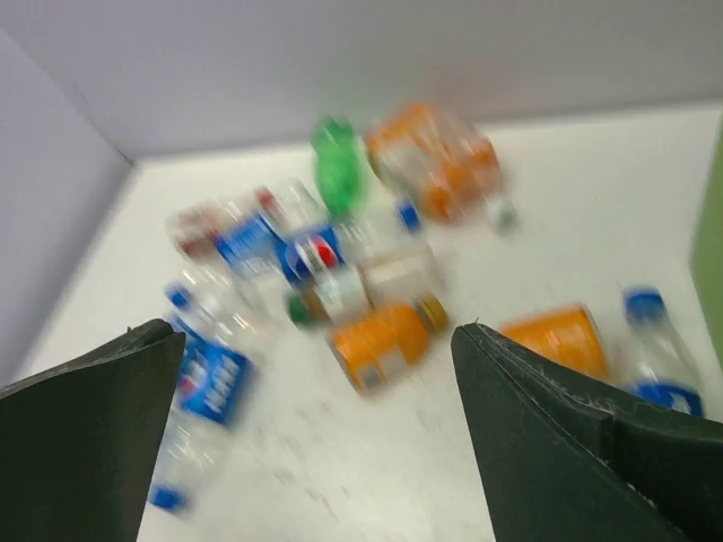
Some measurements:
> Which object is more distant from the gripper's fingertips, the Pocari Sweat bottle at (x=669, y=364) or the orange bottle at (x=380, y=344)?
the Pocari Sweat bottle
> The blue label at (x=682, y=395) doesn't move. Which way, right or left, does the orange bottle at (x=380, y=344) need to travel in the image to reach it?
right
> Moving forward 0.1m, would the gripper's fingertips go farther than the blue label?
yes
